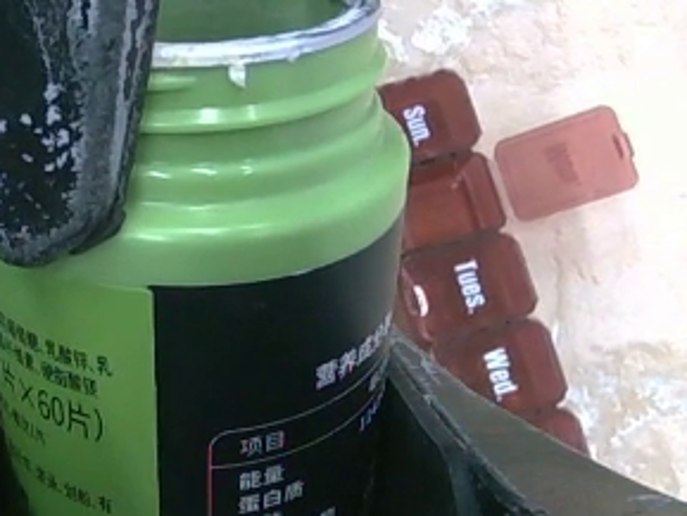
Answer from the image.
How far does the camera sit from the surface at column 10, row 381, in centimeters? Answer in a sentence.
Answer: The depth of the surface at column 10, row 381 is 10.0 centimeters.
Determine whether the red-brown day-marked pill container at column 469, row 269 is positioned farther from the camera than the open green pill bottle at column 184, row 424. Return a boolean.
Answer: True
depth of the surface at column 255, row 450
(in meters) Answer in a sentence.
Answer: From the viewpoint of this photo, the surface at column 255, row 450 is 0.098 meters away.
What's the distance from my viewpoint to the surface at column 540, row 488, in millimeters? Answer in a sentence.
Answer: The distance from the camera to the surface at column 540, row 488 is 85 millimeters.
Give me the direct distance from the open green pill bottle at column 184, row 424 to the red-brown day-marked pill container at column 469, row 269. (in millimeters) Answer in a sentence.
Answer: In the real scene, the open green pill bottle at column 184, row 424 and the red-brown day-marked pill container at column 469, row 269 are separated by 219 millimeters, point to point.
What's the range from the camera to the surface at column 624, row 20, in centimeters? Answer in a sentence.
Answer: From the viewpoint of this photo, the surface at column 624, row 20 is 35.2 centimeters away.
